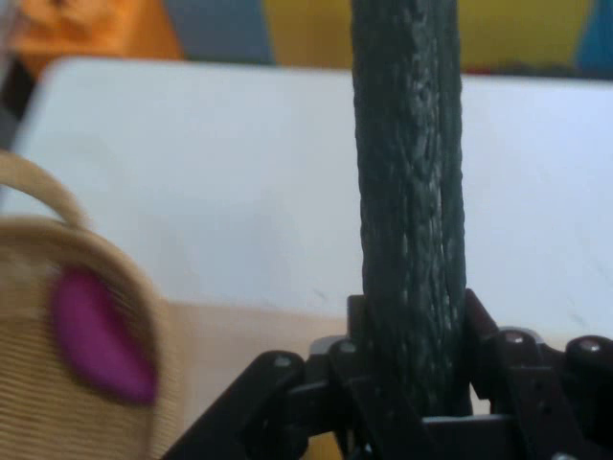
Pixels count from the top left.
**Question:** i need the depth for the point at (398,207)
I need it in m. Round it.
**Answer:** 0.14 m.

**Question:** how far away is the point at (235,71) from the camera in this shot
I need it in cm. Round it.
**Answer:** 56 cm.

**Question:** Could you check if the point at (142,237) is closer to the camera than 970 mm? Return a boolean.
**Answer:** True

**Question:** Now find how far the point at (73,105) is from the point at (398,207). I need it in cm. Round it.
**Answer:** 49 cm.

